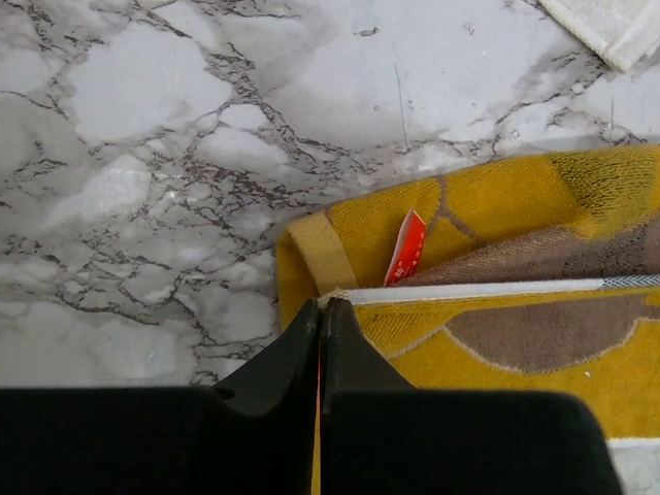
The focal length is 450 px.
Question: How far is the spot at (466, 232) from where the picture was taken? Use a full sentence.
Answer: In this image, the depth of the spot at (466, 232) is roughly 20.2 centimeters.

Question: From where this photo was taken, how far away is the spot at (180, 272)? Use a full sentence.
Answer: In this image, the depth of the spot at (180, 272) is roughly 18.2 centimeters.

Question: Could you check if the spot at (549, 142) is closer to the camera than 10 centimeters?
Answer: Nope

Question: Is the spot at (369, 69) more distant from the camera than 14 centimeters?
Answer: Yep

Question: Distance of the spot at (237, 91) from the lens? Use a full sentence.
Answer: From the lens, the spot at (237, 91) is about 17.9 centimeters away.

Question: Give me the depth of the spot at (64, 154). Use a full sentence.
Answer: The depth of the spot at (64, 154) is 16.9 centimeters.

